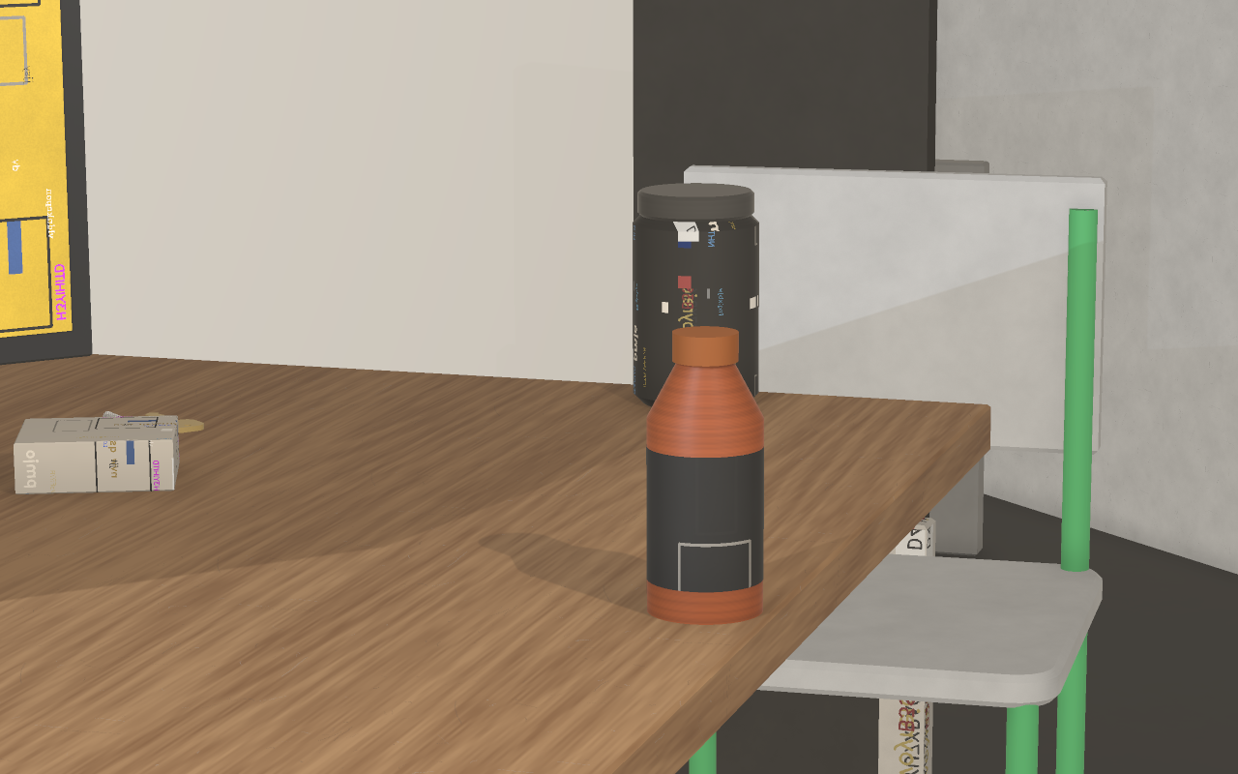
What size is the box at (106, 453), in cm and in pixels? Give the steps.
True size ≈ 8.7 cm
Opposite edges: (13, 456), (178, 452)
Size in the image = √((178 − 13)² + (456 − 452)²) = 165 px
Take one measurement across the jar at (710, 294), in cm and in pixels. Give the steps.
True size ≈ 7.5 cm
Opposite edges: (633, 294), (758, 294)
Size in the image = 758 − 633 = 125 px
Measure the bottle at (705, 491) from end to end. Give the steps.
True size ≈ 13.3 cm
Opposite edges: (705, 326), (705, 624)
Size in the image = 624 − 326 = 298 px
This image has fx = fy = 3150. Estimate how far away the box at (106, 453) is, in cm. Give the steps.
Depth = focal length × true size / size in the image = 3150 × 8.7 / 165 = 166.1 cm
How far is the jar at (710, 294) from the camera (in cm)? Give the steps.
Depth = focal length × true size / size in the image = 3150 × 7.5 / 125 = 189.0 cm
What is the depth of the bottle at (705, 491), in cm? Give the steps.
Depth = focal length × true size / size in the image = 3150 × 13.3 / 298 = 140.6 cm
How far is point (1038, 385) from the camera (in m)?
3.103
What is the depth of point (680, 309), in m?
1.872
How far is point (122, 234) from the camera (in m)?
4.819
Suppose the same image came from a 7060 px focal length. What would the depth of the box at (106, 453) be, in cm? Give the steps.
Depth = focal length × true size / size in the image = 7060 × 8.7 / 165 = 372.3 cm
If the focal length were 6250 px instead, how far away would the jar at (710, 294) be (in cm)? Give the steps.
Depth = focal length × true size / size in the image = 6250 × 7.5 / 125 = 375.0 cm
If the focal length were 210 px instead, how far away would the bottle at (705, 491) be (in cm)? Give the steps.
Depth = focal length × true size / size in the image = 210 × 13.3 / 298 = 9.4 cm
